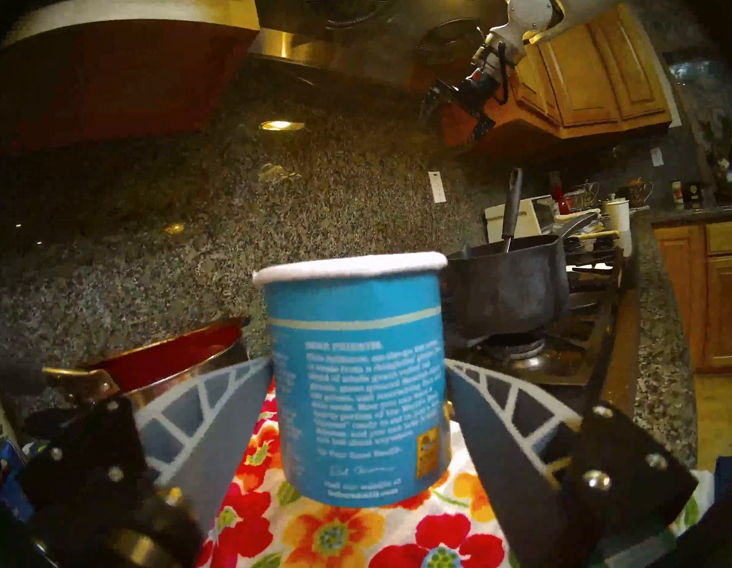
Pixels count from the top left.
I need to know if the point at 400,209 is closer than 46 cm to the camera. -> no
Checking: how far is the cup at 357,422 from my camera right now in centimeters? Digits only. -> 9.0
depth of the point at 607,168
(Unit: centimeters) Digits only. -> 166.3
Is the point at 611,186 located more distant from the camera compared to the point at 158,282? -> yes
